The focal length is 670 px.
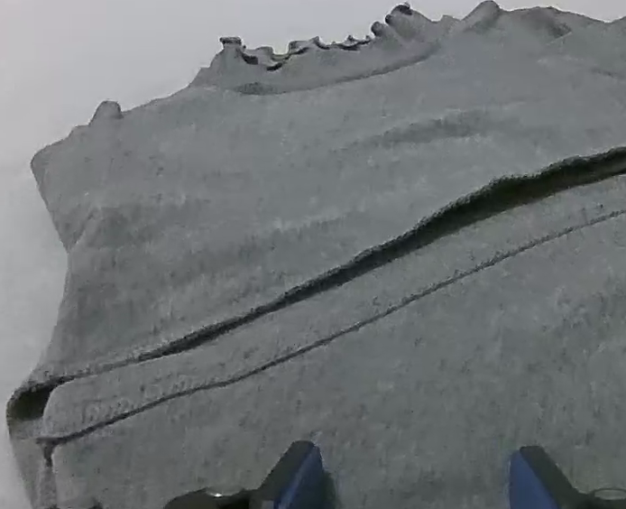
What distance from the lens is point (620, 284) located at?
192 mm

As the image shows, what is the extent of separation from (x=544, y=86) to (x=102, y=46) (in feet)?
0.978

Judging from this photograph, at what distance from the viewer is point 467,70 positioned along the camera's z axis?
0.331m

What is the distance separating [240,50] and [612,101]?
0.199m

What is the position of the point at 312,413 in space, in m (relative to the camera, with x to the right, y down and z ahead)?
(-0.001, 0.039, 0.162)

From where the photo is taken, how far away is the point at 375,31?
14.93 inches

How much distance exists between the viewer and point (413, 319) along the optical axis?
0.619 feet

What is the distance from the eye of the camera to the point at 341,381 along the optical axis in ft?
0.560

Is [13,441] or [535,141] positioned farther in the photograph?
[535,141]

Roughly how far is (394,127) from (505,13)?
0.168m

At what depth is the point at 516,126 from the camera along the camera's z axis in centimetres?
27.5

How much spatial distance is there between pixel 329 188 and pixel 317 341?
3.17 inches

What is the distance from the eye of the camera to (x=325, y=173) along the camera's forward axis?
0.258 m

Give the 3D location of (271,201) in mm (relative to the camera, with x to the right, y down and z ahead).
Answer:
(-15, -19, 243)

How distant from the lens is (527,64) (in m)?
0.334

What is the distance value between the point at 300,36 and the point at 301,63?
64mm

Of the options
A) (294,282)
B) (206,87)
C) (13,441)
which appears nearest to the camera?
(13,441)

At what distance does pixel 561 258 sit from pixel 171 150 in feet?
0.539

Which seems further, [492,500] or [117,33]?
[117,33]

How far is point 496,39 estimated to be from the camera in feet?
1.194

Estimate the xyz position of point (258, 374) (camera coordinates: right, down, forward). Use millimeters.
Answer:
(-15, 31, 174)

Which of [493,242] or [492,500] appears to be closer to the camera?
[492,500]

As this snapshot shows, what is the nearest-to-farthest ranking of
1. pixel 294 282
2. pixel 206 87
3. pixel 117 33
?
1. pixel 294 282
2. pixel 206 87
3. pixel 117 33
